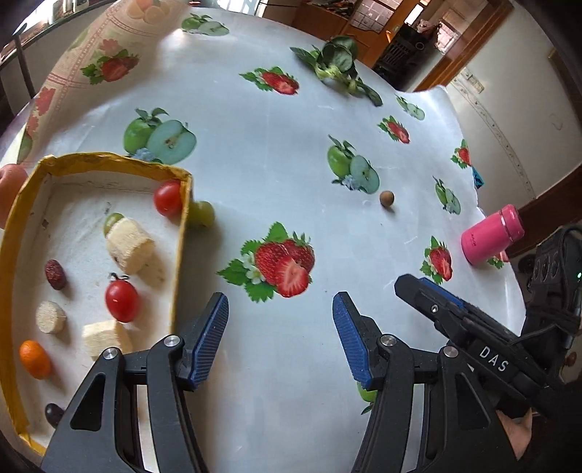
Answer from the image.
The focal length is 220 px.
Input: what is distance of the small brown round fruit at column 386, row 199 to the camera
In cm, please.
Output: I'd say 27.6 centimetres.
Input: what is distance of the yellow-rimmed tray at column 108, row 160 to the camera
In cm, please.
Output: I'd say 15.1 centimetres.
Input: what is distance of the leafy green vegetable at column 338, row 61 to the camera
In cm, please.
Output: I'd say 31.7 centimetres.
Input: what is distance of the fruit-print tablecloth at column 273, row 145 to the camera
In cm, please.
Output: I'd say 25.1 centimetres.
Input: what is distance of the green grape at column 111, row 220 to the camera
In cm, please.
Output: I'd say 15.0 centimetres.
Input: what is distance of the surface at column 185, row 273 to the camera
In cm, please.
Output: I'd say 18.0 centimetres.
